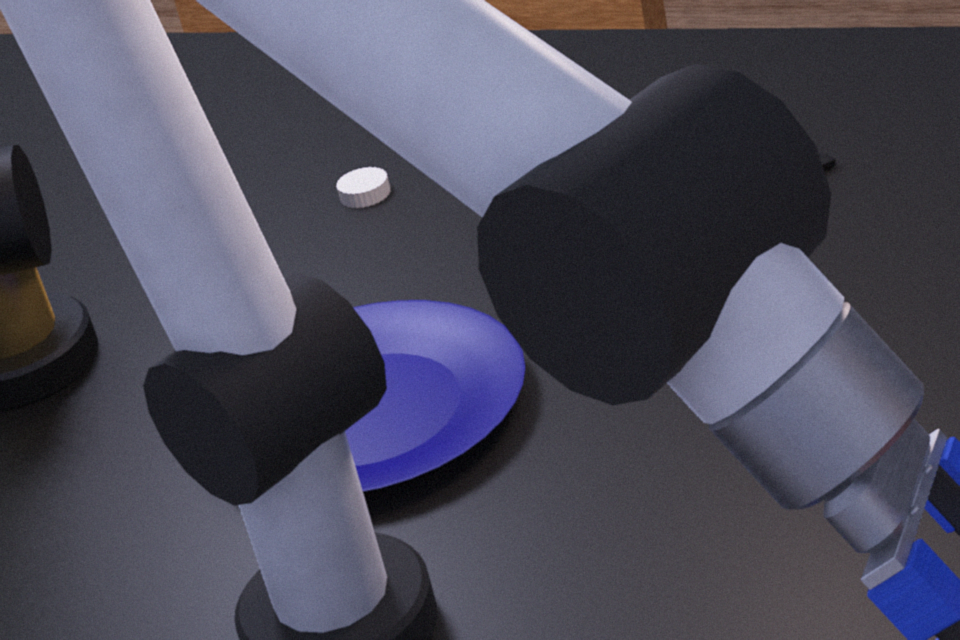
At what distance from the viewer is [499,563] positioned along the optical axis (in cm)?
119.8

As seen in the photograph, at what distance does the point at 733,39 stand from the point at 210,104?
548 millimetres

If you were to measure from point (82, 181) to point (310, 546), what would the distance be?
2.710 feet

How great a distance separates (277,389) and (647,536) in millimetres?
303

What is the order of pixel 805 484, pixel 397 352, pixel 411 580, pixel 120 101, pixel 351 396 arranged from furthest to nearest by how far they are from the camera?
pixel 397 352
pixel 411 580
pixel 351 396
pixel 120 101
pixel 805 484

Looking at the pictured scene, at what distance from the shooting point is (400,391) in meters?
1.38

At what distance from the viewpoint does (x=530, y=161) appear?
2.319ft

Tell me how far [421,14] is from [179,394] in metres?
0.36

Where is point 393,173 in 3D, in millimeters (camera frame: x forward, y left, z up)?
(1693, 81, 137)

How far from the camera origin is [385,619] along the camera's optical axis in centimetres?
112.0

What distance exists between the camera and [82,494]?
135.5cm

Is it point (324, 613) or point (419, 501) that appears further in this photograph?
point (419, 501)

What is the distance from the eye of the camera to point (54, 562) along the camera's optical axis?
129.1 cm

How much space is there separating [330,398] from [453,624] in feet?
0.66

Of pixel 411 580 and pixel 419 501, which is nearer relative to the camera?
pixel 411 580

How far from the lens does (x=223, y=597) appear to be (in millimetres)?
1223

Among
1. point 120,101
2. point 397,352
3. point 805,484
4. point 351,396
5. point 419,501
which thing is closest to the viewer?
point 805,484

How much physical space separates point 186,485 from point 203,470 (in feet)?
0.94

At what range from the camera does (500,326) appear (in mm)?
1401

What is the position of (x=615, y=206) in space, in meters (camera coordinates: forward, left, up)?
(0.658, -0.049, 0.041)

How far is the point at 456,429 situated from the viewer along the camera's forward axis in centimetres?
131.7

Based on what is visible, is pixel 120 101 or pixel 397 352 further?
pixel 397 352

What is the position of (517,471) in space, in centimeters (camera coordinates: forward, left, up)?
(127.7, -2.6, -10.7)
